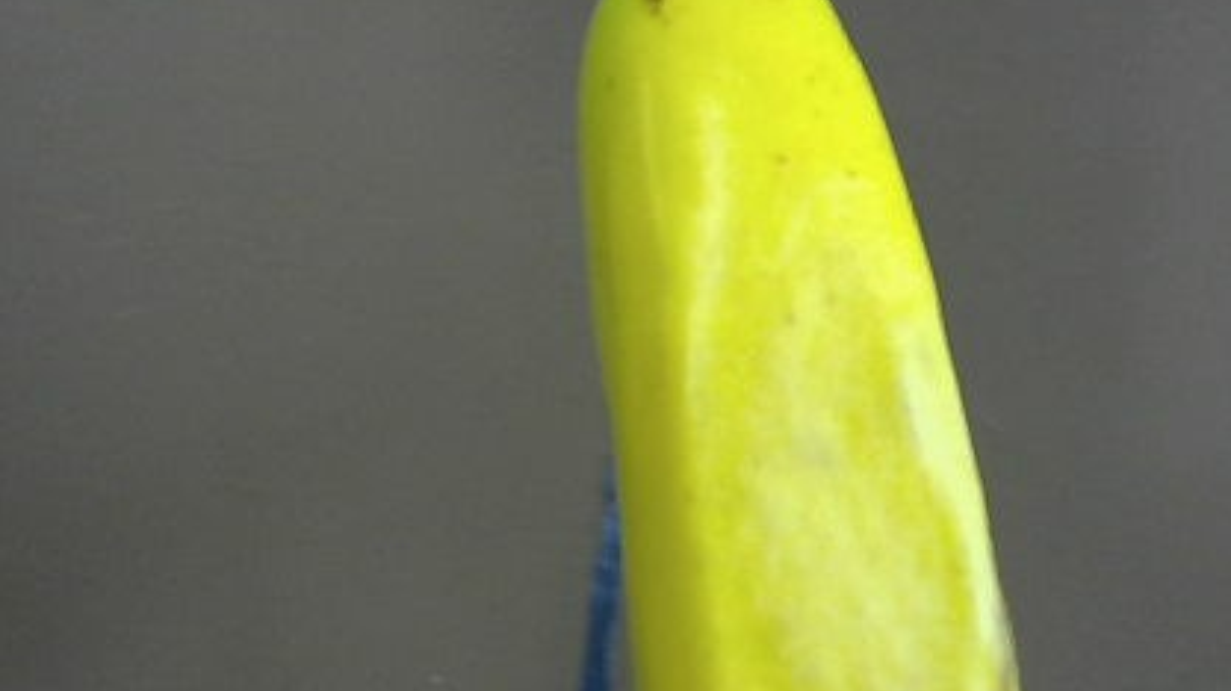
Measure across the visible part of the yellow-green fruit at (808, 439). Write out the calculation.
True size ≈ 3.6 cm
Opposite edges: (618, 458), (964, 424)
Size in pixels = √((964 − 618)² + (458 − 424)²) = 348 px
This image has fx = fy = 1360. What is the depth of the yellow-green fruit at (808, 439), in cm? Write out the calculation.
Depth = focal length × true size / size in pixels = 1360 × 3.6 / 348 = 14.1 cm
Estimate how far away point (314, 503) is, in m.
0.449
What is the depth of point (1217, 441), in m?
0.368
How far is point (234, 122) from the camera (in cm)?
46.2
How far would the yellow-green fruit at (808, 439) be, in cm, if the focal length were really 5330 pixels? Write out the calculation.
Depth = focal length × true size / size in pixels = 5330 × 3.6 / 348 = 55.1 cm
